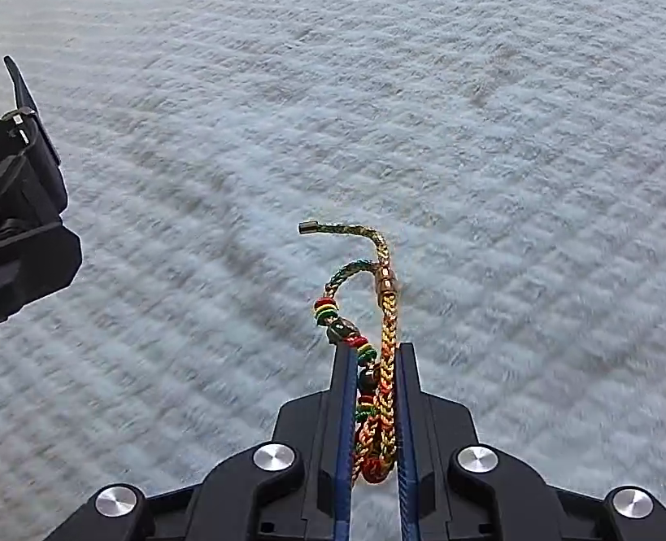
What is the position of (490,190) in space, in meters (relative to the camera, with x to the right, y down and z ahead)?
(0.075, -0.038, 0.227)

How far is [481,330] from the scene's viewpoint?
0.195m

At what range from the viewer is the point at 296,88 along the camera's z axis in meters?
0.289

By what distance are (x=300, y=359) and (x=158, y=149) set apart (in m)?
0.166

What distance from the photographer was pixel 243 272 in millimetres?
231

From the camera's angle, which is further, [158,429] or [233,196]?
[233,196]

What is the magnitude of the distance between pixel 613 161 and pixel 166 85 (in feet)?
0.936

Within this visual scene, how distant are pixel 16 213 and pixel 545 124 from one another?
0.243 meters

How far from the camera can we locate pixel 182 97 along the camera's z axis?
305 mm

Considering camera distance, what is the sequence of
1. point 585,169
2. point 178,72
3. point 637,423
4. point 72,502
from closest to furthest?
point 637,423 → point 72,502 → point 585,169 → point 178,72

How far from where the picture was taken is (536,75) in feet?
0.850

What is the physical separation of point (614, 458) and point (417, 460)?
125mm

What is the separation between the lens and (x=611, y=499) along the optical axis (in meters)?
0.066

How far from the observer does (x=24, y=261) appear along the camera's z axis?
0.115m

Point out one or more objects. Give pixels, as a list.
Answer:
- braided multicoloured cord bracelet (369, 335)

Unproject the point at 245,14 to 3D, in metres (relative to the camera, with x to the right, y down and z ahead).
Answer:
(-0.071, -0.195, 0.345)

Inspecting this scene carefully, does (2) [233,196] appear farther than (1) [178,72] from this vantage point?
No

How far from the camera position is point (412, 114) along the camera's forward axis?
0.261m
